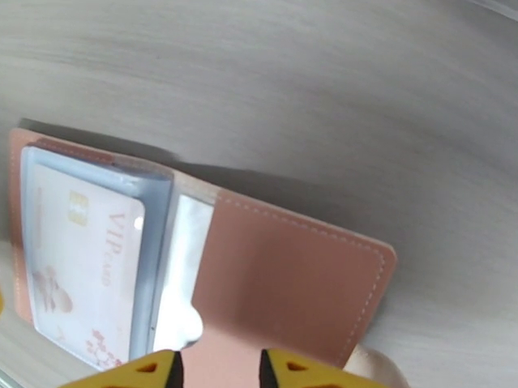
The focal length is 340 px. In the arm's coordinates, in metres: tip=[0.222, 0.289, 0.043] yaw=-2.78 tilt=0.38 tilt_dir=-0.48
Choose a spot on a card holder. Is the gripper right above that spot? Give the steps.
Card holder: pixel (284, 279)
Spot straight below the gripper: (250, 327)
Error right in the image ≈ 0.010 m
Error up in the image ≈ 0.019 m
Image right, in the arm's axes = (cos(yaw), sin(yaw)) = (cos(-2.78), sin(-2.78)) = (-0.935, -0.354)
Image up, in the arm's axes = (-sin(yaw), cos(yaw)) = (0.354, -0.935)
Move = error right × image right + error up × image up = 0.010 × (-0.935, -0.354) + 0.019 × (0.354, -0.935) = (-0.003, -0.021) m
New position = tip + move = (0.222, 0.289) + (-0.003, -0.021) = (0.219, 0.268) m
Length of the move = √((-0.003)² + (-0.021)²) = 0.021 m
Lined up (within 0.02 m)? 0.021 ≥ 0.02, so no
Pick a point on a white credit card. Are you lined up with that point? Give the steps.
White credit card: pixel (85, 231)
Spot straight below the gripper: (250, 327)
Error right in the image ≈ -0.061 m
Error up in the image ≈ 0.030 m
Image right, in the arm's axes = (cos(yaw), sin(yaw)) = (cos(-2.78), sin(-2.78)) = (-0.935, -0.354)
Image up, in the arm's axes = (-sin(yaw), cos(yaw)) = (0.354, -0.935)
Move = error right × image right + error up × image up = -0.061 × (-0.935, -0.354) + 0.030 × (0.354, -0.935) = (0.068, -0.006) m
New position = tip + move = (0.222, 0.289) + (0.068, -0.006) = (0.290, 0.283) m
Length of the move = √(0.068² + (-0.006)²) = 0.068 m
Lined up (within 0.02 m)? 0.068 ≥ 0.02, so no
